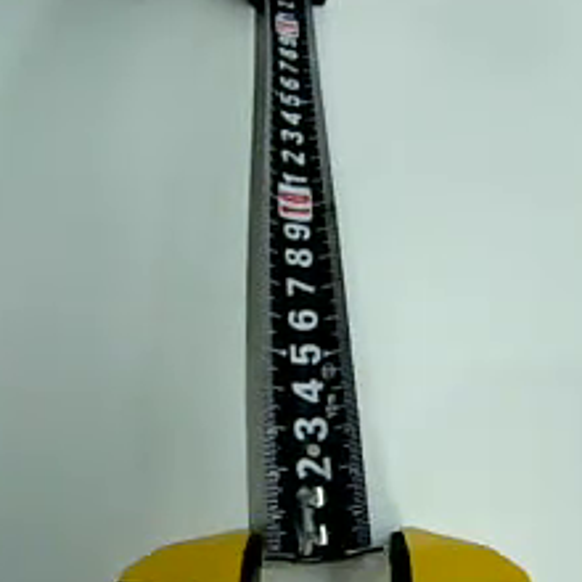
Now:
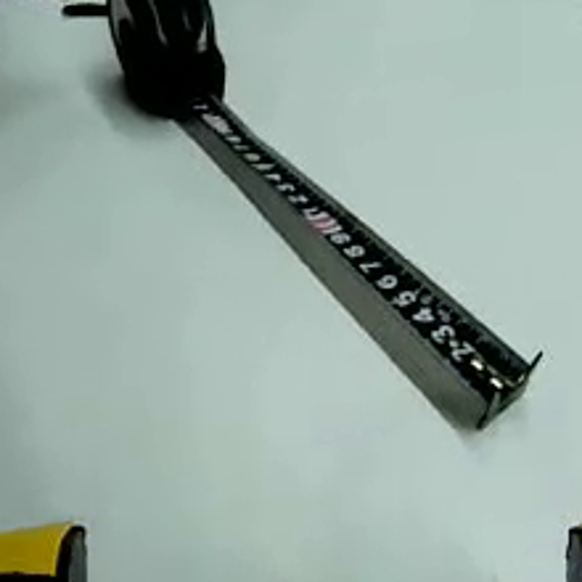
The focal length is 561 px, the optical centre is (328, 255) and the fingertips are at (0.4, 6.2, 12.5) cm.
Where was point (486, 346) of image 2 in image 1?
[339, 440]
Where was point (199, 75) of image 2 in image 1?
out of view
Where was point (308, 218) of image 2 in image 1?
[282, 182]
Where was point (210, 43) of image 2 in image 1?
out of view
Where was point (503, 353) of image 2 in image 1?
[348, 460]
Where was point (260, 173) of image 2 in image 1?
[280, 105]
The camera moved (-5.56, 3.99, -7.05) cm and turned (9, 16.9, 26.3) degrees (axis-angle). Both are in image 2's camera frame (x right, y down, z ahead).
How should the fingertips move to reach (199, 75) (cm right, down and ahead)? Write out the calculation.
Match in image 1: out of view, so can't triangulate
Depth by eye ≈ 29.5 cm
Right of the camera ≈ -7.2 cm
Down from the camera ≈ -10.0 cm
Offset = (right, down, depth) − fingertips = (-7.2, -10.0, 29.5) − (0.4, 6.2, 12.5) = (-7.6, -16.2, 17.0) cm
Between the fingers? no
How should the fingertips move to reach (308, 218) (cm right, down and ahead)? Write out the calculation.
Match in image 1: (282, 182)
Lens distortion: small
Corrected for the turn = (282, 182) rotated by (-9, -16.9, -26.3) degrees = (103, 335)
Disparity in x = 103 − 308 = -205 px
Pixels from centre = 103 − 328 = -225 px
Depth = (focal length × move right − pixels from centre × move ahead) ÷ disparity = (561 × (-5.56) − (-225) × (-7.05)) ÷ (-205) = (-3119.16 − 1586.25) ÷ (-205) = -4705.41 ÷ (-205) = 23.0 cm
Right of the camera = (x − centre x) × depth ÷ focal length = (308 − 328) × 23.0 ÷ 561 = -0.8 cm
Down from the camera = (y − centre y) × depth ÷ focal length = (218 − 255) × 23.0 ÷ 561 = -1.5 cm
Offset = (right, down, depth) − fingertips = (-0.8, -1.5, 23.0) − (0.4, 6.2, 12.5) = (-1.2, -7.7, 10.5) cm
Between the fingers? no
